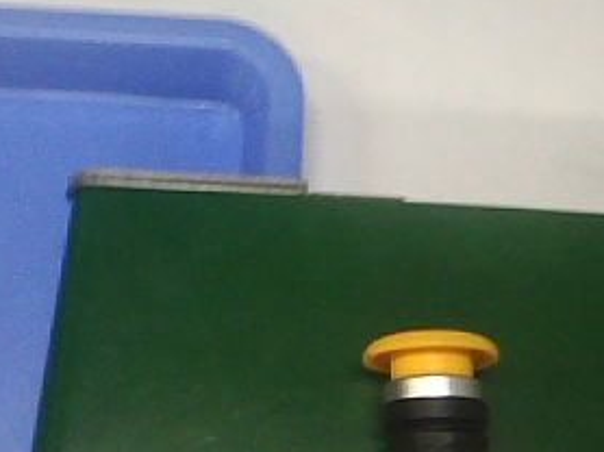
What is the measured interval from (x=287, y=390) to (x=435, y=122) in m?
0.15

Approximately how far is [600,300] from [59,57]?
8.60 inches

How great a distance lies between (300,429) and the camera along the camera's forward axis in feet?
1.05

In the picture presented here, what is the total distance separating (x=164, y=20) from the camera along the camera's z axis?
411mm

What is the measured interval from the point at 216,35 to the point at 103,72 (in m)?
0.05

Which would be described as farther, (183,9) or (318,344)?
(183,9)

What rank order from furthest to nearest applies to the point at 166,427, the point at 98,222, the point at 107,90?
1. the point at 107,90
2. the point at 98,222
3. the point at 166,427

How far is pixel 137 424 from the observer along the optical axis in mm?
320

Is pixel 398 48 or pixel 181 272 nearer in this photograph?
pixel 181 272

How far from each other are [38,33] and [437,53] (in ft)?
0.55

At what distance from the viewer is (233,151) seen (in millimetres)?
423

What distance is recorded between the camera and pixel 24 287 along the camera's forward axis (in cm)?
39.8

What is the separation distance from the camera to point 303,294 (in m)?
0.34

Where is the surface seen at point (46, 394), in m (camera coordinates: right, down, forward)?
(-0.076, 0.050, 0.326)

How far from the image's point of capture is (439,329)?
335 millimetres

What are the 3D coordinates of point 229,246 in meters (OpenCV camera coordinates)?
(-0.023, 0.006, 0.341)

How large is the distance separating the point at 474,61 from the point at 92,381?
21.8 cm

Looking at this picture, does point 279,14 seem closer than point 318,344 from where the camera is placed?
No

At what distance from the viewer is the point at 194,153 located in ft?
1.38

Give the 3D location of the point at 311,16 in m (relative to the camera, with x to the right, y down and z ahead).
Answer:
(0.004, -0.090, 0.455)

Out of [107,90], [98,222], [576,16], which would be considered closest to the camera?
[98,222]

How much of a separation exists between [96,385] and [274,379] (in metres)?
0.05

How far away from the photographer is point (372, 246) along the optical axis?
0.34 m
